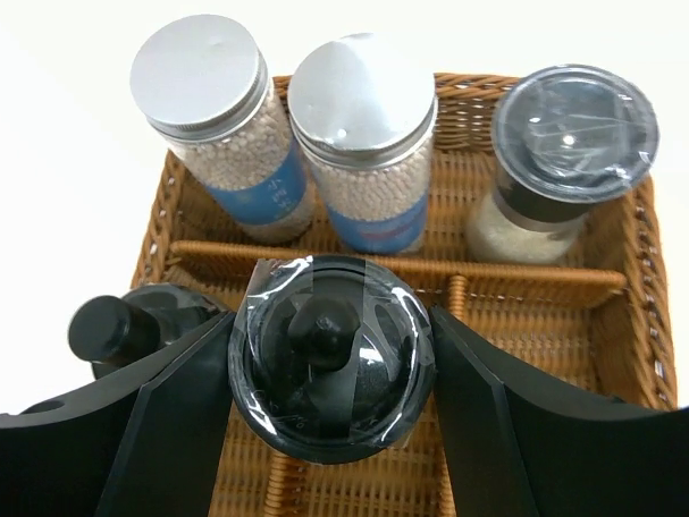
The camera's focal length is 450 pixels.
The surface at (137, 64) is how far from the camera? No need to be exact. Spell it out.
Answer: Nineteen centimetres.
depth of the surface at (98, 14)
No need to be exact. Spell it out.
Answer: Forty-four centimetres.
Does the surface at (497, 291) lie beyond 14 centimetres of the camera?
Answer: Yes.
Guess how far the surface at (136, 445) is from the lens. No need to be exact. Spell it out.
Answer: Eight centimetres.
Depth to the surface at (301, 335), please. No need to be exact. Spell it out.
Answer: Ten centimetres.
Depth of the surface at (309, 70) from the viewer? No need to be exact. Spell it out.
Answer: Eighteen centimetres.
